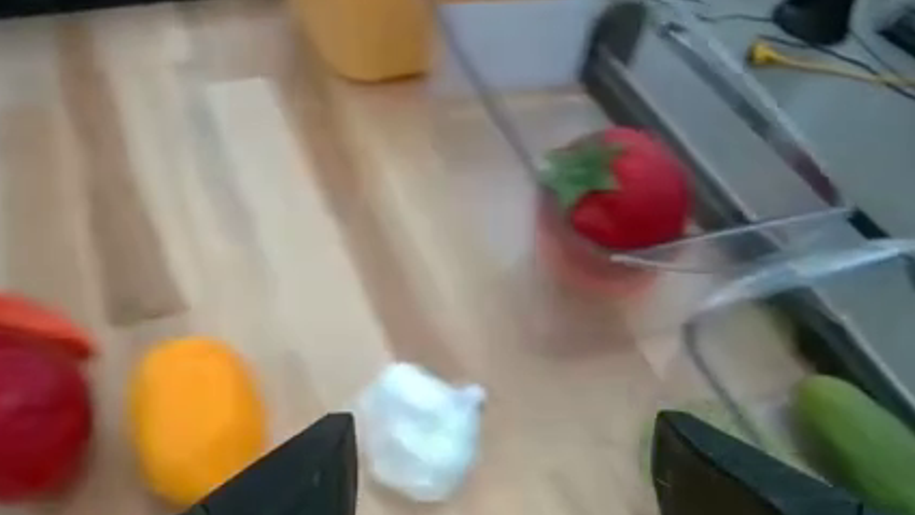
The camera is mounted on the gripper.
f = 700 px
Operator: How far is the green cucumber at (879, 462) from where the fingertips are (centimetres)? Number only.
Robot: 29.6
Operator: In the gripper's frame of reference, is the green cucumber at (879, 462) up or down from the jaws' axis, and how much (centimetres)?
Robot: down: 11.8
